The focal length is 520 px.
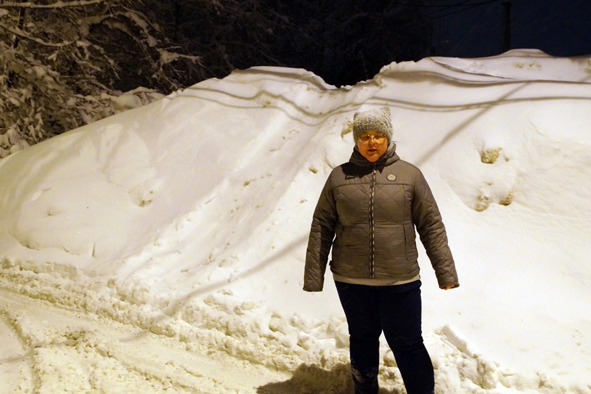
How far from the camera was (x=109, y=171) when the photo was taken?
5.44m

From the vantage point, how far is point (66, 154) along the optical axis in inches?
234

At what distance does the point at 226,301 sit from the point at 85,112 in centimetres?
619

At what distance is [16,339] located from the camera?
134 inches

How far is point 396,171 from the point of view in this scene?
2.26 metres

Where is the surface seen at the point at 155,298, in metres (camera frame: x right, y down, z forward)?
(-1.01, 0.73, 3.73)

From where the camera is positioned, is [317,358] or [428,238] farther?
[317,358]

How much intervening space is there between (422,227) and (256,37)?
9324mm

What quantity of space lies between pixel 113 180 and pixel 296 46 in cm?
684

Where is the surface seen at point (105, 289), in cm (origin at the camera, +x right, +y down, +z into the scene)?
(-145, 71, 399)

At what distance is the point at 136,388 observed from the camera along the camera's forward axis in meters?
2.76

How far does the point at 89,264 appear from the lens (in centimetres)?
438

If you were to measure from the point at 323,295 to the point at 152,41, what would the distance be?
7394 mm

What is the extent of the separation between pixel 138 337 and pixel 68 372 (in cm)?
64

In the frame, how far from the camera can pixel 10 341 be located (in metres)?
3.38

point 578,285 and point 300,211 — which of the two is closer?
point 578,285

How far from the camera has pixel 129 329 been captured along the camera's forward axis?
3.59 m

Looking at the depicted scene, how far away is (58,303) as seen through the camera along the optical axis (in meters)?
4.04

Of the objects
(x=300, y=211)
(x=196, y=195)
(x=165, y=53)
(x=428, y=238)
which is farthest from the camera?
(x=165, y=53)

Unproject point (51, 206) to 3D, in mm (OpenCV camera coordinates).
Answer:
(-2418, 97, 5199)

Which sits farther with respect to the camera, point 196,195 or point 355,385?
point 196,195

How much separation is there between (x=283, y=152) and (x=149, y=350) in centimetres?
217

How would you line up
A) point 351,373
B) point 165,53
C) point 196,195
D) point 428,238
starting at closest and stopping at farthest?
point 428,238 < point 351,373 < point 196,195 < point 165,53
